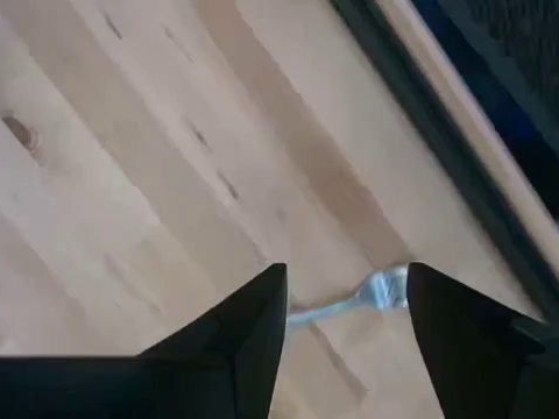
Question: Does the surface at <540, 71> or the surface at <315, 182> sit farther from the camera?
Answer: I'd go with the surface at <540, 71>.

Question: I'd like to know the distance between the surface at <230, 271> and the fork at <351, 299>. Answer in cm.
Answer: I'd say 9 cm.

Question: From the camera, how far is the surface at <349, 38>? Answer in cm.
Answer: Maybe 25 cm.

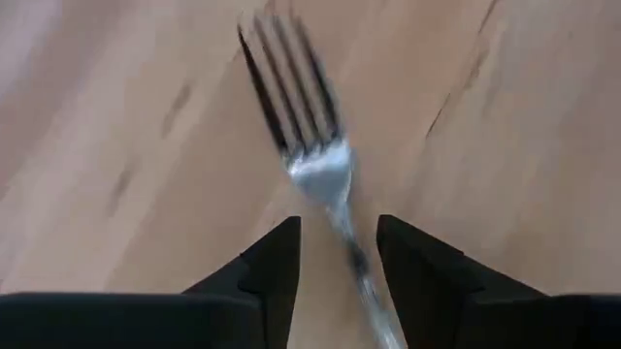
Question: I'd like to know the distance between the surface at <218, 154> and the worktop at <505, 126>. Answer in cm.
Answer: I'd say 11 cm.

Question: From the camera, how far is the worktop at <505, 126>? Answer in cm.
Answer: Maybe 12 cm.

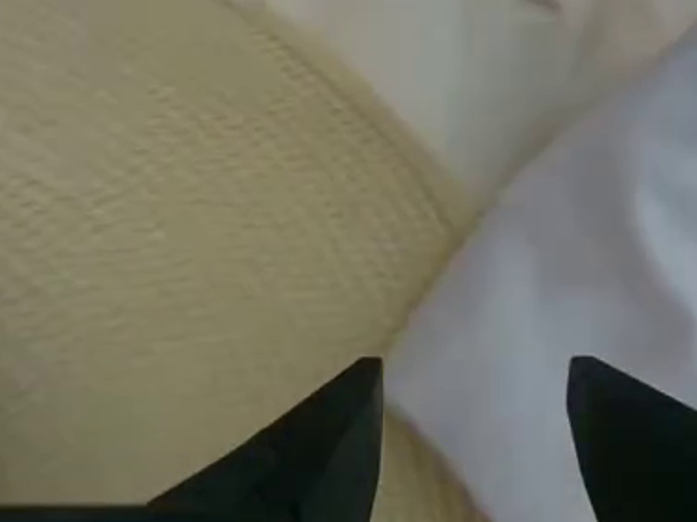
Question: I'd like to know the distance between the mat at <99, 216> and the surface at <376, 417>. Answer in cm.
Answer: I'd say 10 cm.

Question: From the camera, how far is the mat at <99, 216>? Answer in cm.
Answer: Maybe 15 cm.

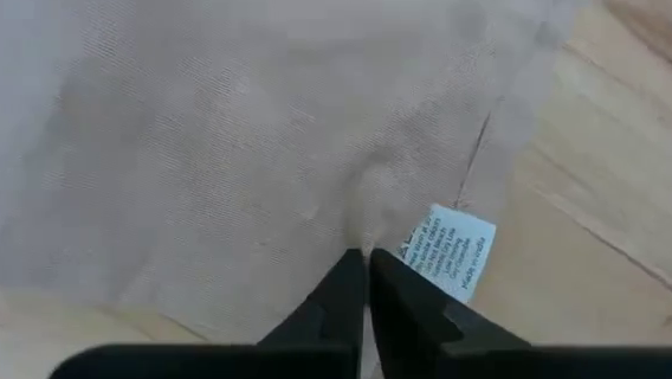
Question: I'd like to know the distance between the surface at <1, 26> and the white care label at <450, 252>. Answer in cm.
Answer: I'd say 14 cm.

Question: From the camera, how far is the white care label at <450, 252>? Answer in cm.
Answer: Maybe 12 cm.

